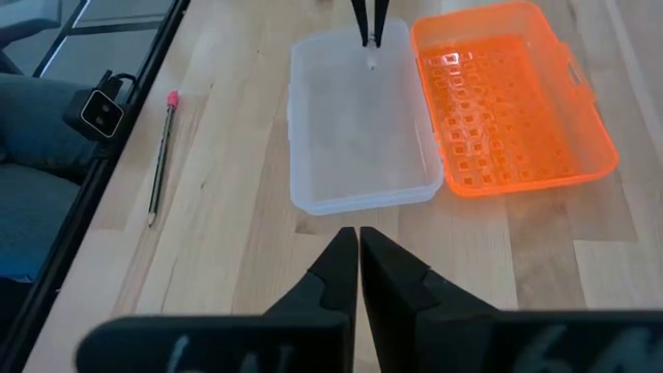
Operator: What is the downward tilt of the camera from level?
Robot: 61°
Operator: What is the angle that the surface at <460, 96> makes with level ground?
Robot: 1°
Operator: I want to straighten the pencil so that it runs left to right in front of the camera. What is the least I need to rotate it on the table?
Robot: 88°
